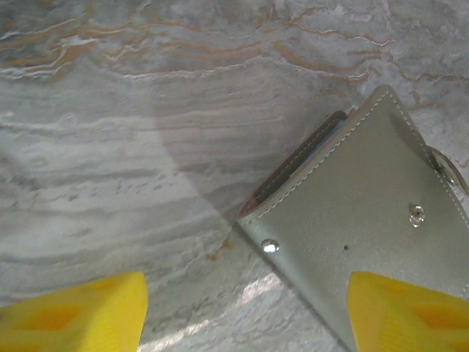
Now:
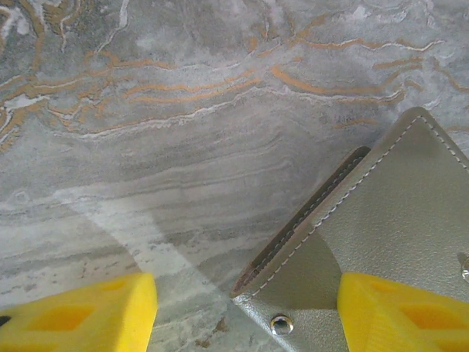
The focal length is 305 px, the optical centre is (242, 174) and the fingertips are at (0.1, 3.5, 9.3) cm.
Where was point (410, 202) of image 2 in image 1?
[377, 159]
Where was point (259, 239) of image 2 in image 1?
[259, 175]
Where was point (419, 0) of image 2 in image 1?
[380, 7]
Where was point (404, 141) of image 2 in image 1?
[376, 110]
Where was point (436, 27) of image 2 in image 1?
[391, 30]
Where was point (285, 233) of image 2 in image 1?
[279, 172]
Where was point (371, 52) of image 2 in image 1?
[346, 41]
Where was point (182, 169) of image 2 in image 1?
[202, 112]
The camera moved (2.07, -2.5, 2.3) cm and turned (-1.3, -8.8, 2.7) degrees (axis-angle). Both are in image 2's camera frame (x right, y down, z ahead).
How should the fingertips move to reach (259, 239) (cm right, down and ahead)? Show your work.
In image 1: (259, 175)
Lens distortion: small
Without the rotation = (259, 175) rotated by (1.3, 8.8, -2.7) degrees = (307, 166)
Disparity in y = 166 - 239 = -73 px
Pixels from centre = 166 - 174 = -8 px
Depth = (focal length * move down - pixels from centre * move ahead) / disparity = (305 * (-2.5) - (-8) * 2.3) / (-73) = (-762.5 - (-18.4)) / (-73) = -744.1 / (-73) = 10.2 cm
Right of the camera = (x - centre x) * depth / focal length = (259 - 242) * 10.2 / 305 = 0.6 cm
Down from the camera = (y - centre y) * depth / focal length = (239 - 174) * 10.2 / 305 = 2.2 cm
From the fingertips = (right, down, depth) - fingertips = (0.6, 2.2, 10.2) - (0.1, 3.5, 9.3) = (0.5, -1.3, 0.9) cm
Would closing now pinch that exact spot? maybe
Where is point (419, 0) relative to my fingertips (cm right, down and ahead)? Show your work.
In image 1: (380, 7)
Lens distortion: small, but the shift is too small to rely on once the turn is undone
Depth ~ 11.8 cm
Right of the camera = (x - centre x) * depth / focal length = (419 - 242) * 11.8 / 305 = 6.8 cm
Down from the camera = (y - centre y) * depth / focal length = (0 - 174) * 11.8 / 305 = -6.7 cm
From the fingertips = (right, down, depth) - fingertips = (6.8, -6.7, 11.8) - (0.1, 3.5, 9.3) = (6.7, -10.2, 2.5) cm
Would closing now pinch that exact spot? no
